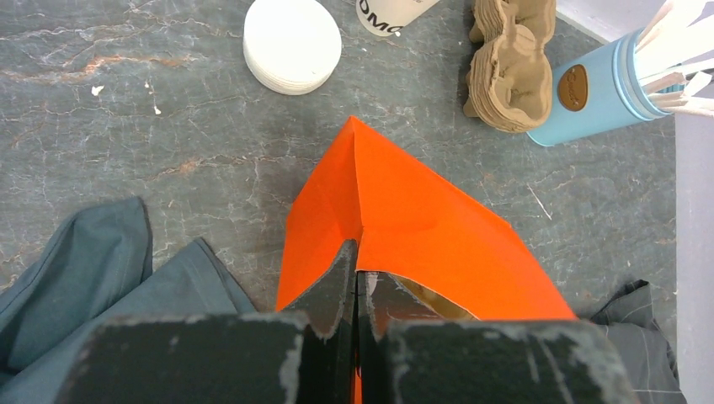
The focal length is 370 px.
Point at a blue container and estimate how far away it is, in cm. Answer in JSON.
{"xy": [618, 107], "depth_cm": 41.6}
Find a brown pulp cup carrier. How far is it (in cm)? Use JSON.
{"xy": [509, 77], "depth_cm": 47.9}
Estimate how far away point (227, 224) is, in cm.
34.6
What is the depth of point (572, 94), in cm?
45.2
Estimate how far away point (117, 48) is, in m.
0.320
